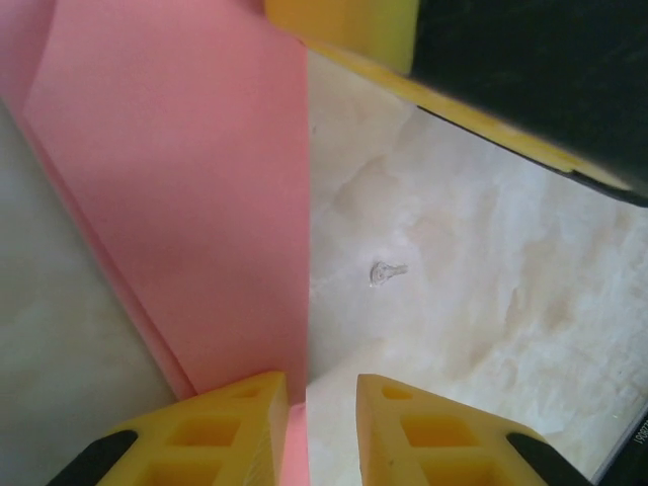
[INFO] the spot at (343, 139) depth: 3.6 inches
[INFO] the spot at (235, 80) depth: 2.8 inches
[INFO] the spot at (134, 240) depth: 2.7 inches
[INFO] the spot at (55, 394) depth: 2.6 inches
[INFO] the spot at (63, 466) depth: 2.7 inches
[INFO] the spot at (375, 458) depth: 2.7 inches
